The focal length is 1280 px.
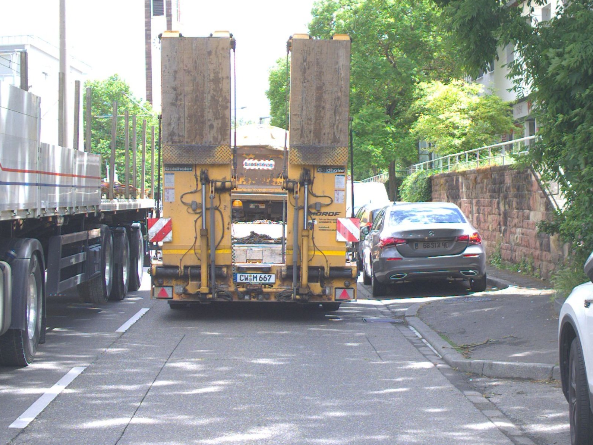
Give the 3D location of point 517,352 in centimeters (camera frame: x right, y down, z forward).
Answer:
(209, 122, 1209)

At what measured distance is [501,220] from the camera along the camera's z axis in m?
25.2

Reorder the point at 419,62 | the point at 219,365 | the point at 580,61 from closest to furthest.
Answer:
the point at 219,365
the point at 580,61
the point at 419,62

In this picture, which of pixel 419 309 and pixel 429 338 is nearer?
pixel 429 338

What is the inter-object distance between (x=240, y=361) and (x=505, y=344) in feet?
8.72

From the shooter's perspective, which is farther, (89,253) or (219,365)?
(89,253)

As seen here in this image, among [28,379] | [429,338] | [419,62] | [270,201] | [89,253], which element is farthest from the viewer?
[419,62]

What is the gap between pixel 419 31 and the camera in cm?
4098

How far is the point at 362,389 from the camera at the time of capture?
34.3 ft

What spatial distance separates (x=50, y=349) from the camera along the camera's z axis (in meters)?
11.9

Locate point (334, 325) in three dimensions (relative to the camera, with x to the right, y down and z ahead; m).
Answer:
(0.47, 1.26, 15.74)

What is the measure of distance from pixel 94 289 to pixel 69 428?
831 cm

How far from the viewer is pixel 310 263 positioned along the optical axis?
49.8 feet

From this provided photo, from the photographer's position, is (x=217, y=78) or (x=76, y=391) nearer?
(x=76, y=391)

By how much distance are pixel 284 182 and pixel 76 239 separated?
12905 mm

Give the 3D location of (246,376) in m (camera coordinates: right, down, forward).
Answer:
(-0.44, 1.34, 11.15)

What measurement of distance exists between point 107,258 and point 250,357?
3732 mm

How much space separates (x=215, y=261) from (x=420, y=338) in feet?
8.45

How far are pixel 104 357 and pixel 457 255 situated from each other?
322 inches

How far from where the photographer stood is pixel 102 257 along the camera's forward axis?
15.5 m

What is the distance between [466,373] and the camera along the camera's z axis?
11389 mm

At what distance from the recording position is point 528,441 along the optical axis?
8.23 metres

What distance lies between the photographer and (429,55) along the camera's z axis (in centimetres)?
4172
